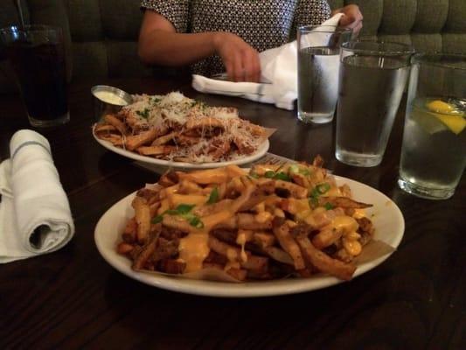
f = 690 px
the glass of water at 369,99 major axis length (centimetres): 15
width of the glass of water at 369,99 (centimetres): 7
the white cloth napkin at 273,73 range from camera (centimetres): 111
the glass of water at 369,99 depth (from camera) (centimetres): 82
